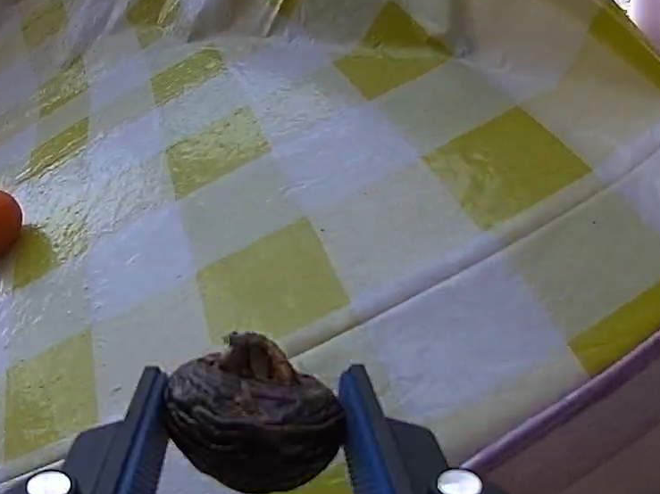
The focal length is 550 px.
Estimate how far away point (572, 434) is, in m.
0.15
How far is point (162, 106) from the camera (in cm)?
37.0
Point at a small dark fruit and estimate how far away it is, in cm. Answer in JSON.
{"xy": [251, 423], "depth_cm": 10.1}
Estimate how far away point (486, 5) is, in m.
0.23
